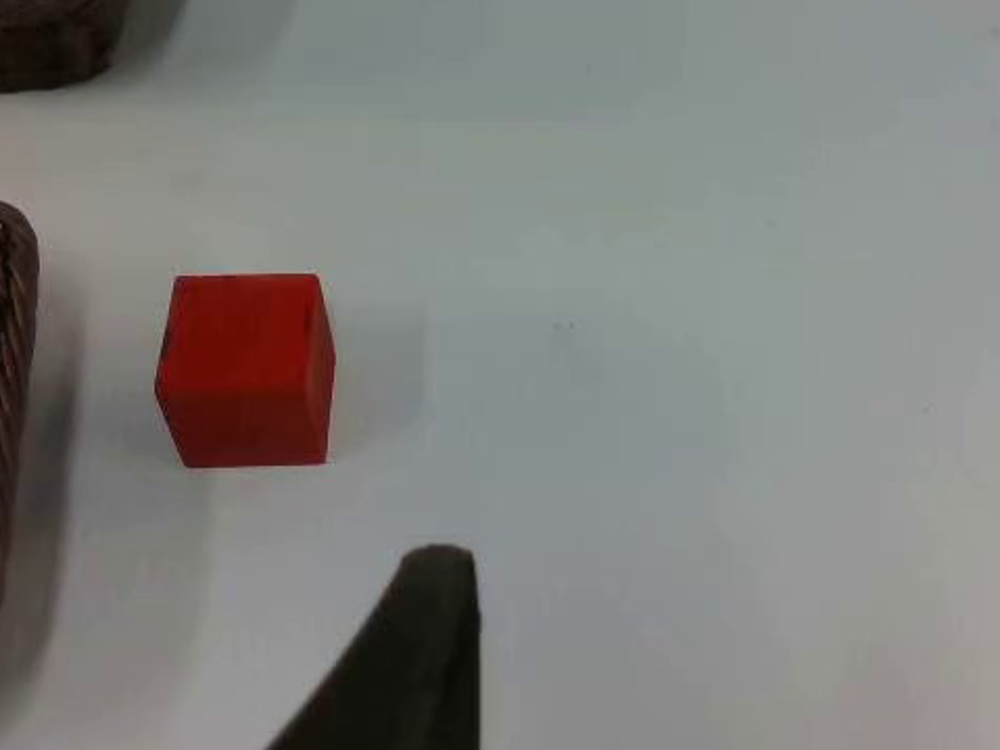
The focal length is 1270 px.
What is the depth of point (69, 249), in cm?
51.3
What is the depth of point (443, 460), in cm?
44.5
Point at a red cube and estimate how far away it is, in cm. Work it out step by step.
Location: (247, 370)
Opposite edges: (245, 274), (245, 466)
Apparent span = 466 - 274 = 192 px
True span ≈ 6.7 cm
Distance from the camera = focal length · true span / apparent span = 1270 · 6.7 / 192 = 44.3 cm
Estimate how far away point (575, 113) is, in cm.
56.0
